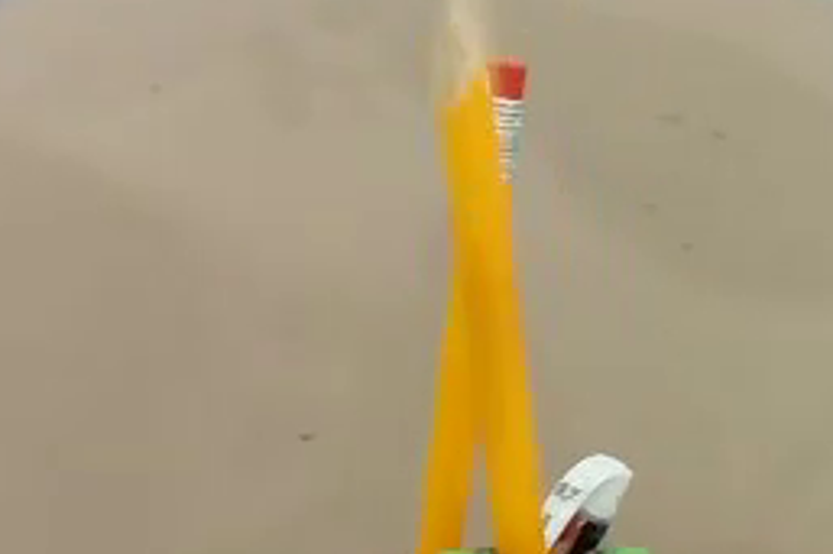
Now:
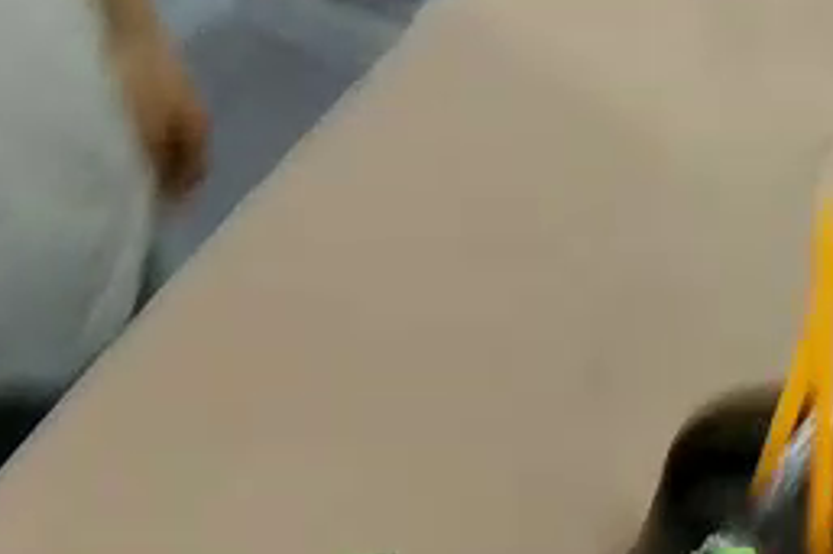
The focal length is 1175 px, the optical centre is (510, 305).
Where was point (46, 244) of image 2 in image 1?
out of view
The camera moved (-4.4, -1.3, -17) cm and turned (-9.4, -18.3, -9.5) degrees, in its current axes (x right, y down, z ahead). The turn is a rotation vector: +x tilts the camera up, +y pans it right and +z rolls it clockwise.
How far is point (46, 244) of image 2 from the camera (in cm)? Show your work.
Same point in image 1: out of view, so can't triangulate
Depth ≈ 54.9 cm
